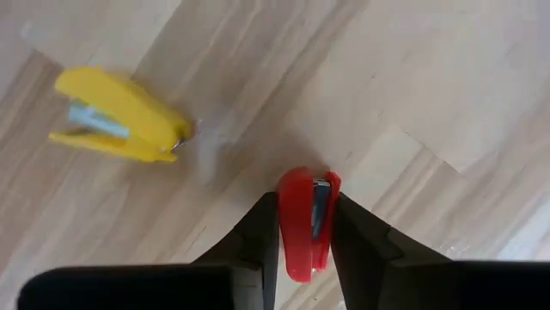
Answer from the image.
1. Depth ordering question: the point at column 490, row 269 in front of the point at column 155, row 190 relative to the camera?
yes
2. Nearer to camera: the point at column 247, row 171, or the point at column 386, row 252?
the point at column 386, row 252
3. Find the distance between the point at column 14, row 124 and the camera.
9.0 centimetres
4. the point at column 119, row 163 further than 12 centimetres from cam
no
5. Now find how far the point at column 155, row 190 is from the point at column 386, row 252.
7.6 centimetres
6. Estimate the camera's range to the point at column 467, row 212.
11.0 centimetres
